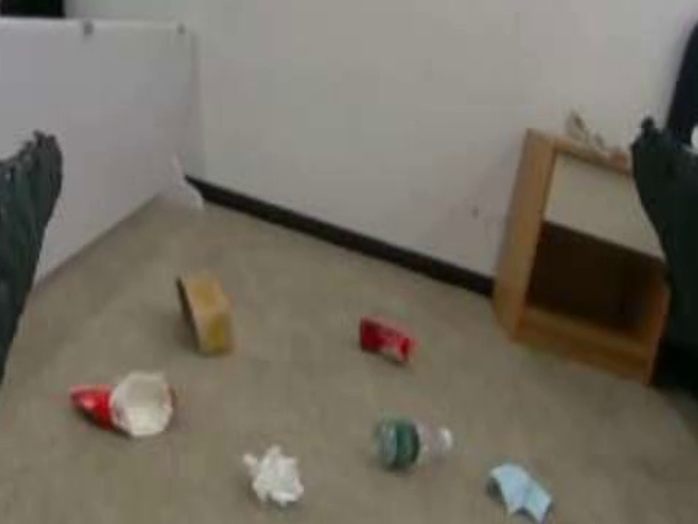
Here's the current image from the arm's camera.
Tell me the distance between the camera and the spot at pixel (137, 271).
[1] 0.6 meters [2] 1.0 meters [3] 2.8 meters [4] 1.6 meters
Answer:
[4]
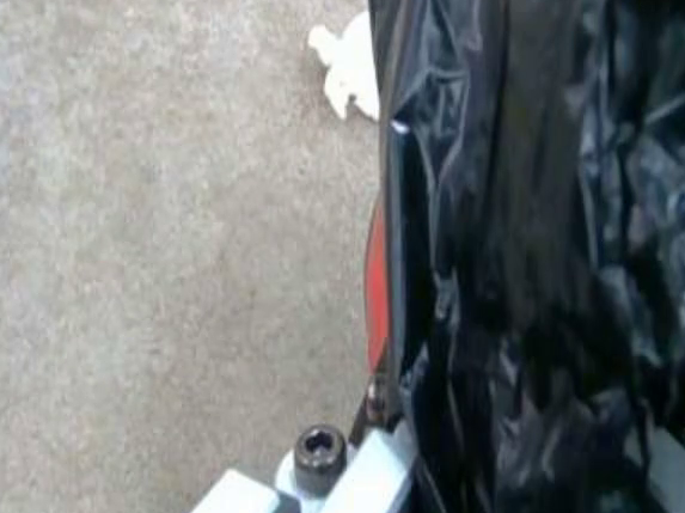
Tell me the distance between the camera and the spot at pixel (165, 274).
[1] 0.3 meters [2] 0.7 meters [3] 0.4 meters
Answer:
[3]
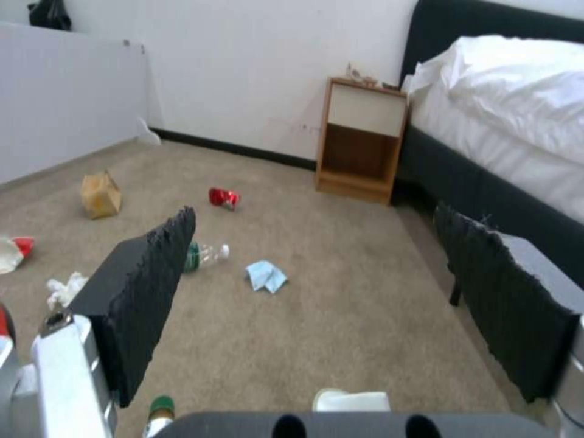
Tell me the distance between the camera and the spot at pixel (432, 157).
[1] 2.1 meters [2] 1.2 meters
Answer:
[2]
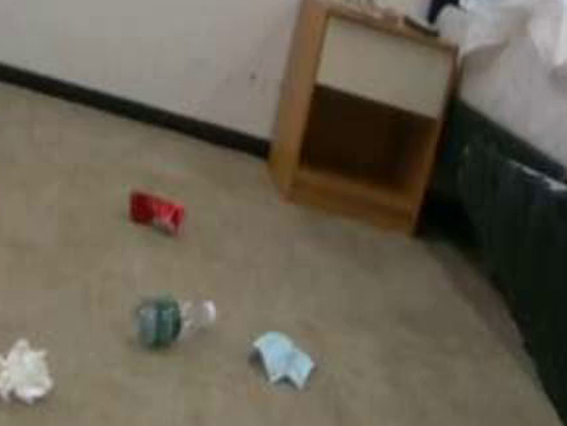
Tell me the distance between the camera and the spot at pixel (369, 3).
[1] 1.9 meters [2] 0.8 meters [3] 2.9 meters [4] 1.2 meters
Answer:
[1]
